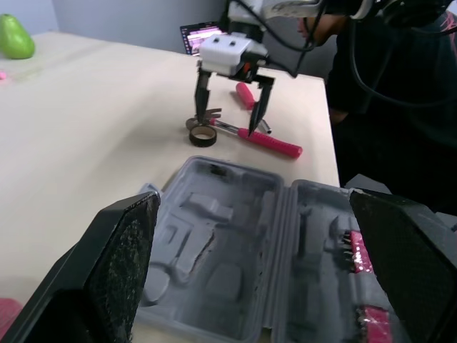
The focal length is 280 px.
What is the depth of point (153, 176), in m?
0.326
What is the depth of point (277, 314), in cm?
19.6
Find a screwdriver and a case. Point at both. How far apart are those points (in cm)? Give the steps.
Screwdriver: at (293, 150), depth: about 39.2 cm
Case: at (253, 253), depth: about 25.5 cm
Offset in the image plane: about 12.5 cm
Depth offset = 39.2 - 25.5 = 13.7 cm
Straight-line distance = sqrt(offset in the image plane^2 + depth offset^2) = sqrt(12.5^2 + 13.7^2) = 18.5 cm
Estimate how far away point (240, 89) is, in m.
0.524
